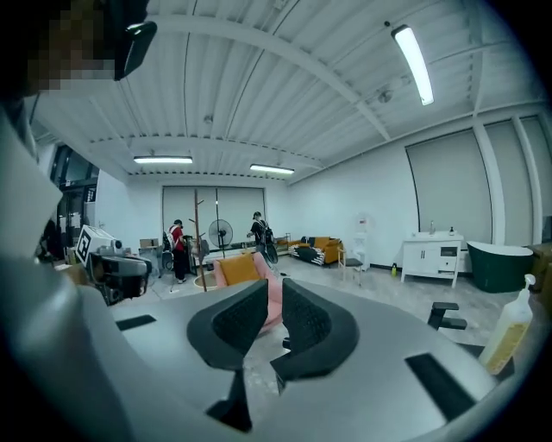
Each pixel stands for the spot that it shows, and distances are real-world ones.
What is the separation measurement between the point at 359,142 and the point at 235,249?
4721mm

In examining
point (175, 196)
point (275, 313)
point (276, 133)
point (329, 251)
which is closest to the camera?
point (275, 313)

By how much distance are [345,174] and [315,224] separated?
1749 millimetres

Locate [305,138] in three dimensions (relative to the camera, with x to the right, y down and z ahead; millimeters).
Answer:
(565, -1583, 2385)

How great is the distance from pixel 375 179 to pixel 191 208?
5.145 meters

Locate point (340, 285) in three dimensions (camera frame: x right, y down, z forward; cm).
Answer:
(112.6, 124.1, 206.4)

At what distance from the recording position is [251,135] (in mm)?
2194

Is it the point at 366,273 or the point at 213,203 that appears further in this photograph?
the point at 213,203

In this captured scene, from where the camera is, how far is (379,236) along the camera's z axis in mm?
2395

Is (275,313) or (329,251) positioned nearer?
(275,313)

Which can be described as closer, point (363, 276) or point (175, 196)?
point (363, 276)

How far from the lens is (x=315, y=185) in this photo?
4.005 m

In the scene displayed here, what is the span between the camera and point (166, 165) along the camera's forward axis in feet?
8.831

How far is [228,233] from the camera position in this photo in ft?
11.748

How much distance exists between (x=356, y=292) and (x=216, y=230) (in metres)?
3.568

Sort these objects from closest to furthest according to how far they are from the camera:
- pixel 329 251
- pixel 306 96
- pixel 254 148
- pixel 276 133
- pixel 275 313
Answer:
pixel 275 313, pixel 306 96, pixel 276 133, pixel 254 148, pixel 329 251

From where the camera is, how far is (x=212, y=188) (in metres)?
4.101

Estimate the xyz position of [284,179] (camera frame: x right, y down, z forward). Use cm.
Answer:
(25.8, -149.2, 518.6)

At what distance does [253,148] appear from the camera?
2.533m

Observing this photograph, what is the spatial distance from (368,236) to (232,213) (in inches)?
160.76

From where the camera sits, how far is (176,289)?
84.42 inches

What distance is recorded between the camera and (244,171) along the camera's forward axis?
4.016 metres

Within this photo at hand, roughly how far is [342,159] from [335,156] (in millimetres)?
257
